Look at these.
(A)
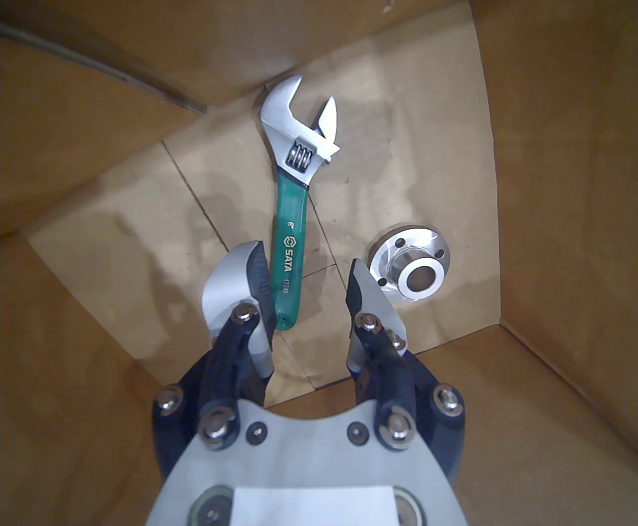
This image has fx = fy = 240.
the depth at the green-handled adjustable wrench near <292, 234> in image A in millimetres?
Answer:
about 145 millimeters
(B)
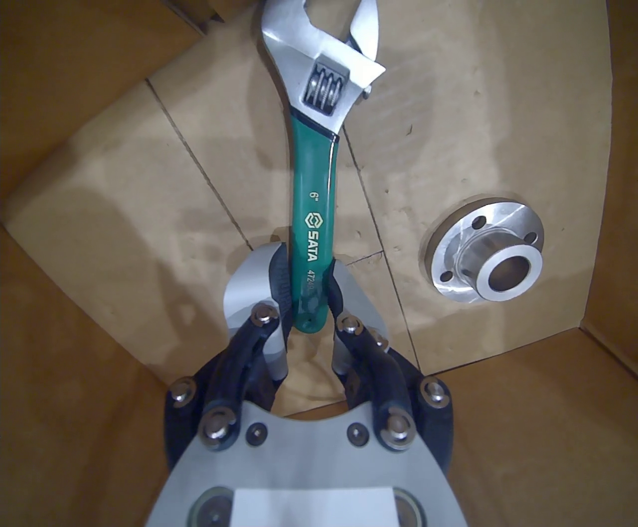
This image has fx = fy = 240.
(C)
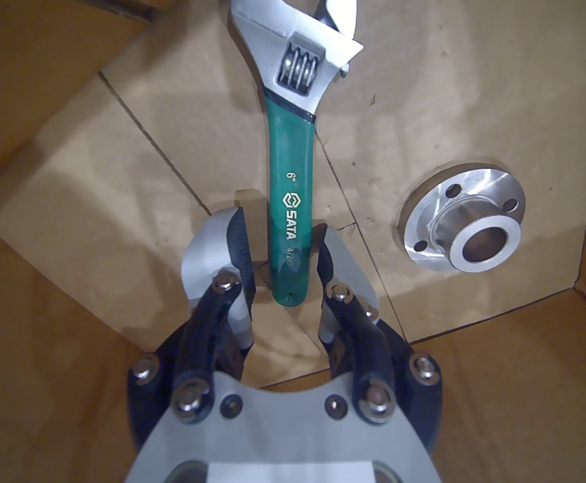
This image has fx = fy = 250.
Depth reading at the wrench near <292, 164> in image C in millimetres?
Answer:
about 109 millimeters
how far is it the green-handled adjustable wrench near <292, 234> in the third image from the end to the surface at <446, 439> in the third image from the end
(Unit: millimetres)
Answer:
about 116 millimeters
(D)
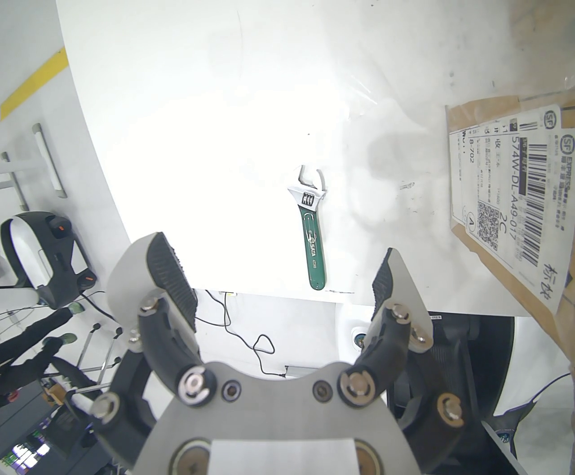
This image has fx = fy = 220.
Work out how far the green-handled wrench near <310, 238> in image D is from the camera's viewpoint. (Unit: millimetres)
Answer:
about 260 millimeters
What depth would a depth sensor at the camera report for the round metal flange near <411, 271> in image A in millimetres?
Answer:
about 148 millimeters
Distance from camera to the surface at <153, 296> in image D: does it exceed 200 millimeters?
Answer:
no
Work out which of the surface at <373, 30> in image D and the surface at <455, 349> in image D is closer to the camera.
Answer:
the surface at <373, 30> in image D
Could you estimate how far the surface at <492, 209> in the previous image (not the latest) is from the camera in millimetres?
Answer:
about 119 millimeters
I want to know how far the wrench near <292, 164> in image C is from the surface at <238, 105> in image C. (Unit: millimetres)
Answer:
about 35 millimeters
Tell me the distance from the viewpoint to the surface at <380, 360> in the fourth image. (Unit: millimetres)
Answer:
about 68 millimeters
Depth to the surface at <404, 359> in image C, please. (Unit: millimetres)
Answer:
about 78 millimeters
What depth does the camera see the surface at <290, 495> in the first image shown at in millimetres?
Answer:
about 47 millimeters
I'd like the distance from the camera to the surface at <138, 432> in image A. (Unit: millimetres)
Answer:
about 160 millimeters
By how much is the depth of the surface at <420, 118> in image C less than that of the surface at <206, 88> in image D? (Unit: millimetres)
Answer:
127 millimeters
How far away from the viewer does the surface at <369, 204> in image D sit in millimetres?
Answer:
about 227 millimeters
